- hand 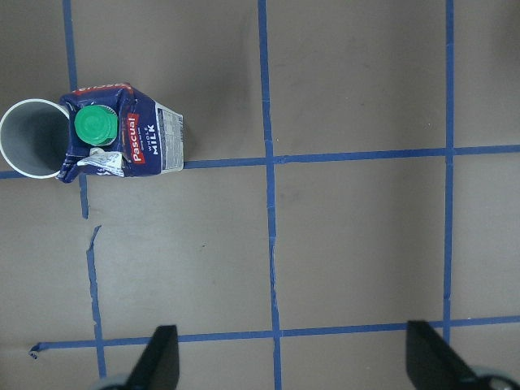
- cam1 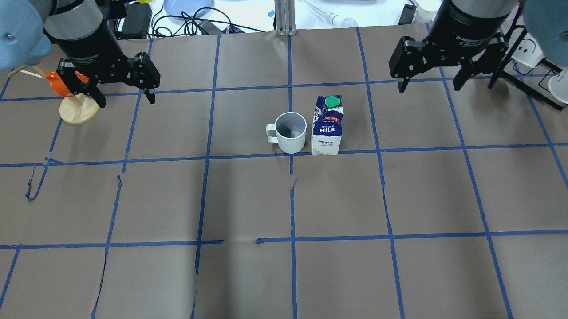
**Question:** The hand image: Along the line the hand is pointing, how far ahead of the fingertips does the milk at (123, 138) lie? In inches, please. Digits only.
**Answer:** 6.0

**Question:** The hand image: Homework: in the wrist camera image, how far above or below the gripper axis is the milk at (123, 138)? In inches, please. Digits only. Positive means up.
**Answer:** 3.4

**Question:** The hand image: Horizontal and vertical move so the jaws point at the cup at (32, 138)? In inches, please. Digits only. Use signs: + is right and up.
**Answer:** (-11.1, 3.6)

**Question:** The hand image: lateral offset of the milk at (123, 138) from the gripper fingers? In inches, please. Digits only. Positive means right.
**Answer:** -4.8

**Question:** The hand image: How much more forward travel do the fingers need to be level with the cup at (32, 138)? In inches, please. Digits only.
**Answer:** 11.6

